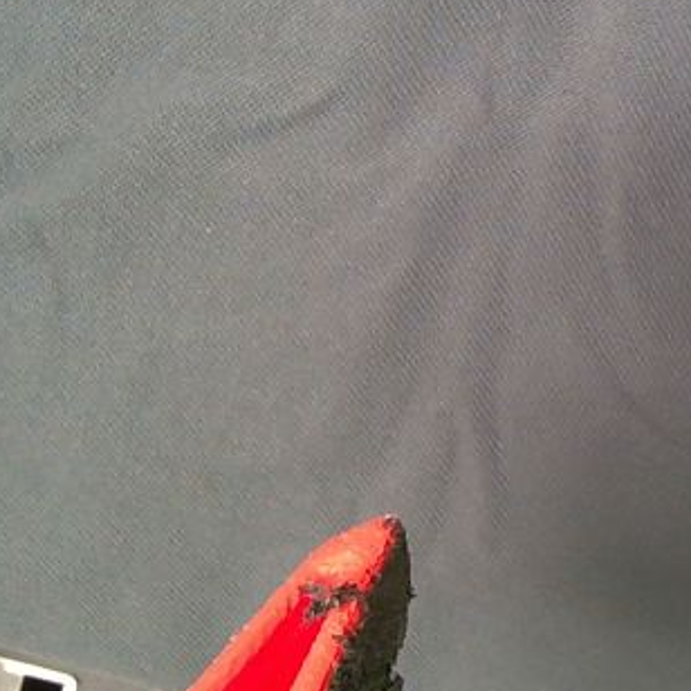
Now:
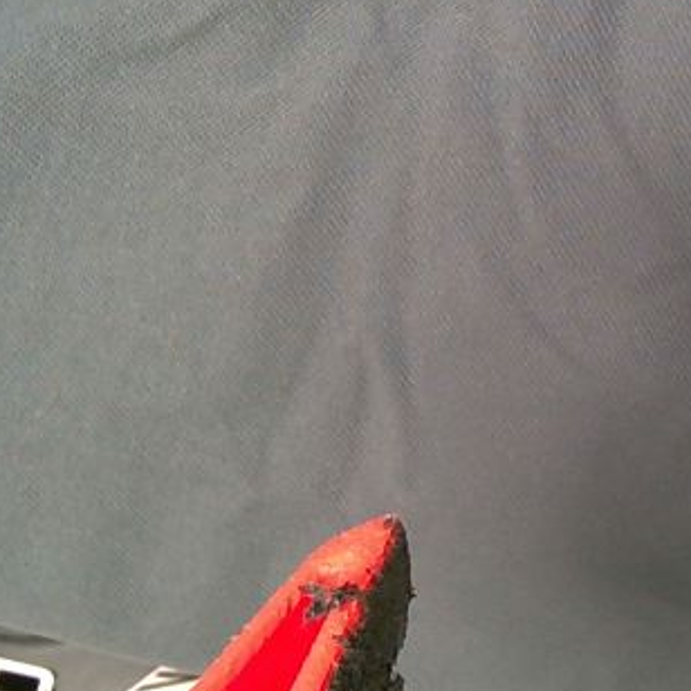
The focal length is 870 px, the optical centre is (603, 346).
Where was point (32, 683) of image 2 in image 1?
[55, 689]
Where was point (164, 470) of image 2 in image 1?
[256, 526]
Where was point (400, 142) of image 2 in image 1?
[502, 219]
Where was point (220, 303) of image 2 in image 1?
[320, 369]
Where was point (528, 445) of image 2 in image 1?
[610, 509]
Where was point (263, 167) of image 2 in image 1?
[368, 240]
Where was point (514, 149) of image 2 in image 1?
[612, 227]
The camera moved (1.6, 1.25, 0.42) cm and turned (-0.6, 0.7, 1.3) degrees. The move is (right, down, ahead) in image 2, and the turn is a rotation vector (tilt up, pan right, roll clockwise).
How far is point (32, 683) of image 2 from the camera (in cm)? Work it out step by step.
In image 1: (55, 689)
Lens distortion: too large to triangulate
Depth ≈ 86.3 cm
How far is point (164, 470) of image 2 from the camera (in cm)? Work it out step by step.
In image 1: (256, 526)
Lens distortion: small
Without the rotation = (256, 526) rotated by (0.6, -0.7, -1.3) degrees = (248, 525)
Disparity in x = 248 − 164 = 84 px
Pixels from centre = 248 − 603 = -355 px
Depth = (focal length × move right − pixels from centre × move ahead) ÷ disparity = (870 × 1.6 − (-355) × 0.42) ÷ 84 = (1392 − (-149.1)) ÷ 84 = 1541.1 ÷ 84 = 18.3 cm
